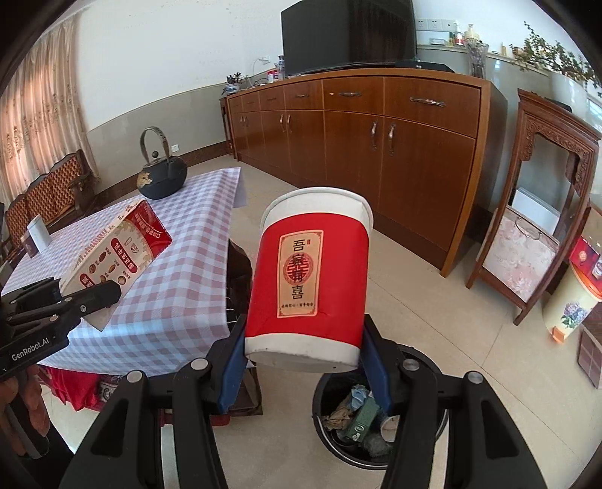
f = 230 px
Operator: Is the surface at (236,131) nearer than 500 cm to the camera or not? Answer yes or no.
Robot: yes
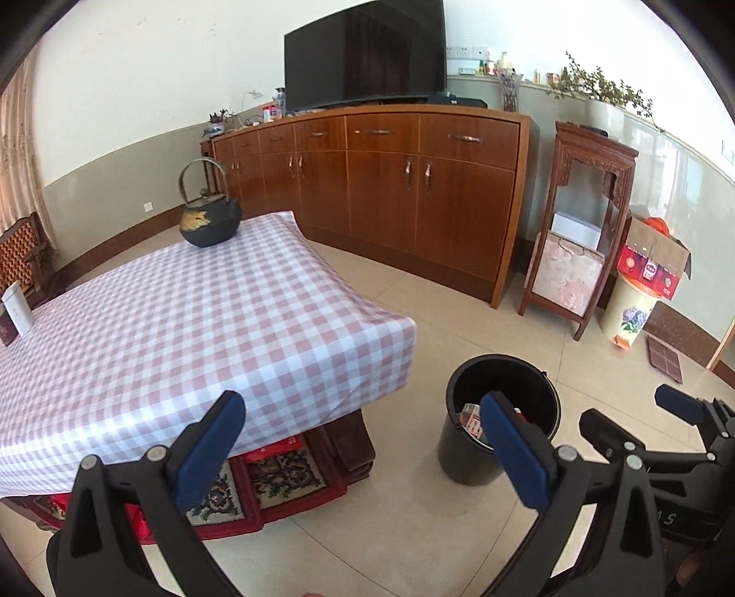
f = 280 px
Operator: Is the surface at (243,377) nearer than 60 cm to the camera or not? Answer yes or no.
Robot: yes
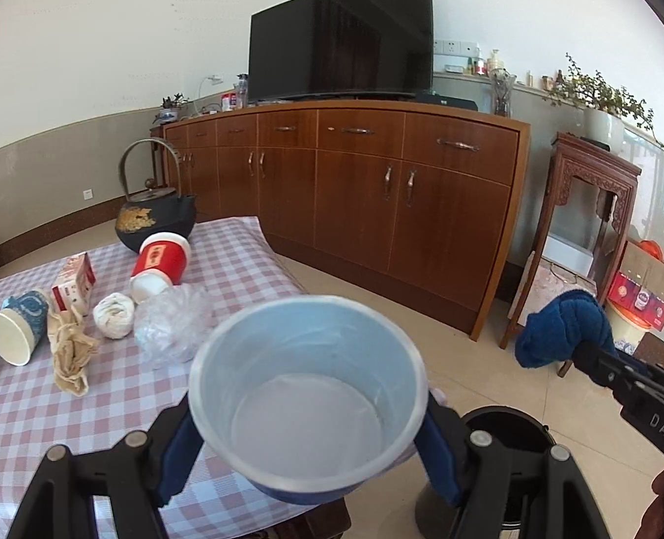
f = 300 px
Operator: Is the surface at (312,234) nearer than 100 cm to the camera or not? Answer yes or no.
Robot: no
